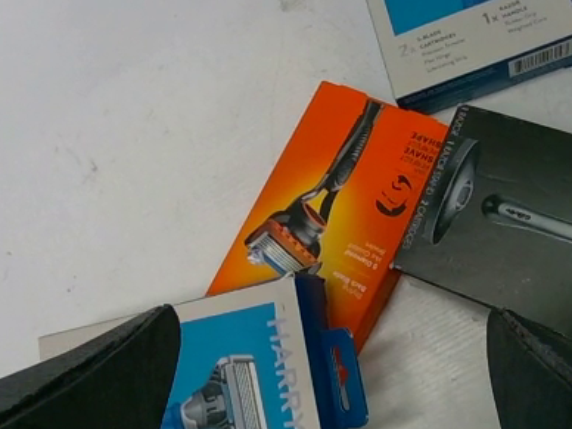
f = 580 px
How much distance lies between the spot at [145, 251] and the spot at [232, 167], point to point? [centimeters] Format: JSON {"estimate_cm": 8.7}
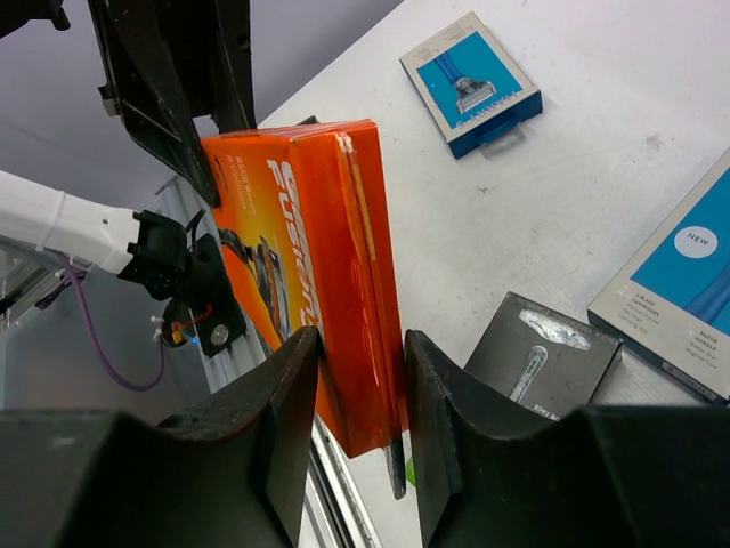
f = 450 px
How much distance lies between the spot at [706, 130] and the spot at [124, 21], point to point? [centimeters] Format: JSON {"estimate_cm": 49.0}
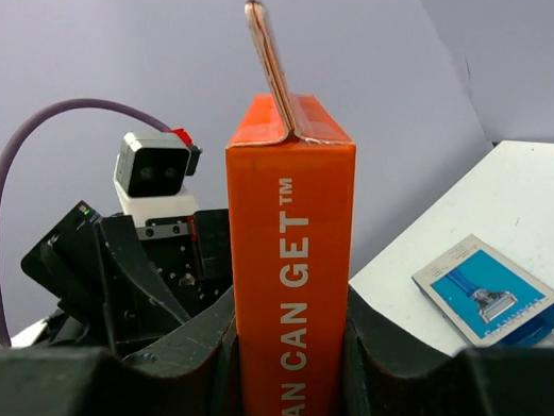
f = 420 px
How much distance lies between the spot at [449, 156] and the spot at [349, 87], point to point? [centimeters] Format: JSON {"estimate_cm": 27.0}
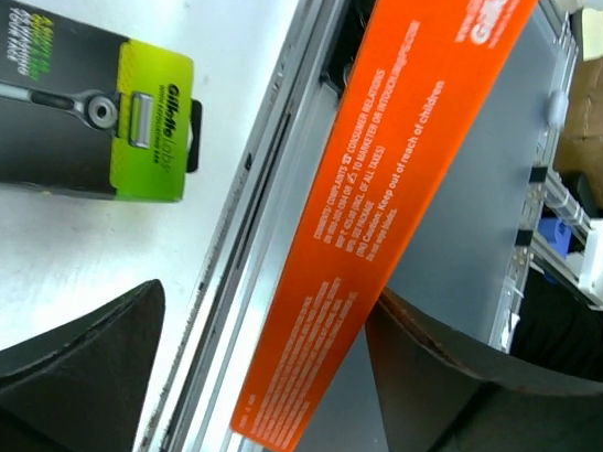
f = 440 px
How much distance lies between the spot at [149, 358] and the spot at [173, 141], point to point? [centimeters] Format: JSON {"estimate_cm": 18.4}
